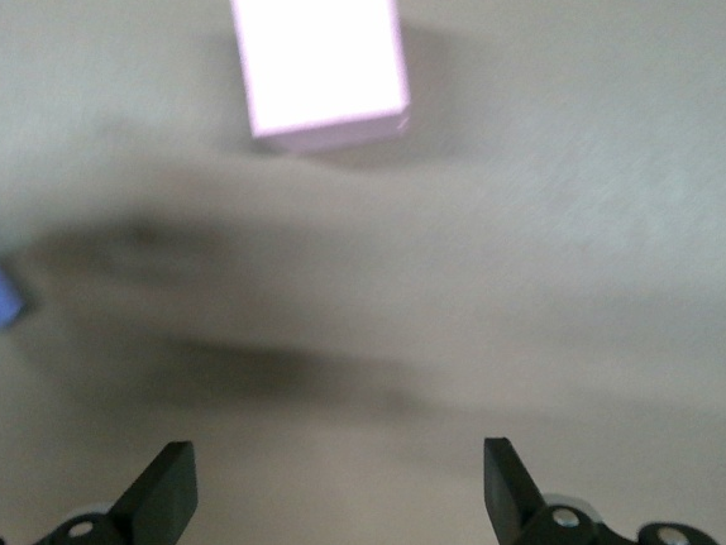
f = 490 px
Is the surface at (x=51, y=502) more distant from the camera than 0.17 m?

yes

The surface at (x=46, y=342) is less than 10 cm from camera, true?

no

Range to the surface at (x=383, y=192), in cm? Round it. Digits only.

25

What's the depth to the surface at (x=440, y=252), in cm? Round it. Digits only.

25

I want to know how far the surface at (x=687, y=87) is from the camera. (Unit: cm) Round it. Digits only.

23

